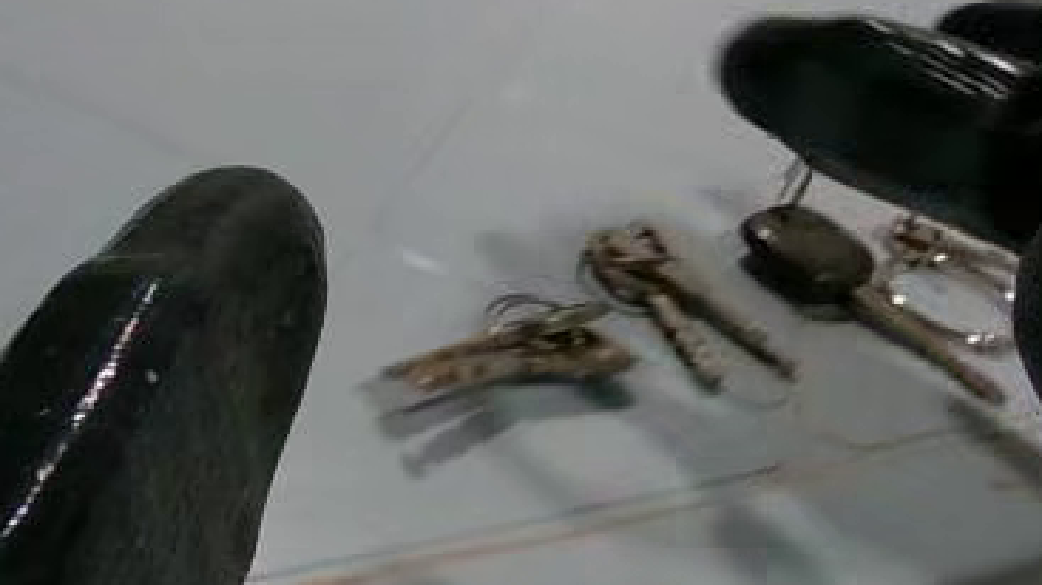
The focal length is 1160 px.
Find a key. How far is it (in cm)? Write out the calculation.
Pixel: (807, 259)
Opposite edges: (749, 220), (1004, 390)
Span in the image = √((1004 - 749)² + (390 - 220)²) = 306 px
Real span ≈ 7.6 cm
Depth = focal length × real span / span in the image = 1160 × 7.6 / 306 = 28.8 cm
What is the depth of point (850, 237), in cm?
31.3
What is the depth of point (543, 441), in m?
0.222
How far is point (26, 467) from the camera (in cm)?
6.0
